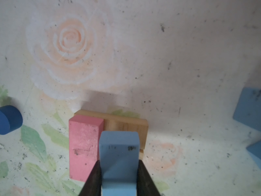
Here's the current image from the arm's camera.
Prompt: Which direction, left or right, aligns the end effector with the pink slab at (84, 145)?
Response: left

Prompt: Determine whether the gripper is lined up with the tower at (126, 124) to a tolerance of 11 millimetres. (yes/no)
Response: no

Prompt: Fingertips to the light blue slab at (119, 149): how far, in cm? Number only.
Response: 2.8

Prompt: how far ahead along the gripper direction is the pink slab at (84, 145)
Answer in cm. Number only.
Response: 1.2

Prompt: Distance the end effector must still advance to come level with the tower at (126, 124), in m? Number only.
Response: 0.024

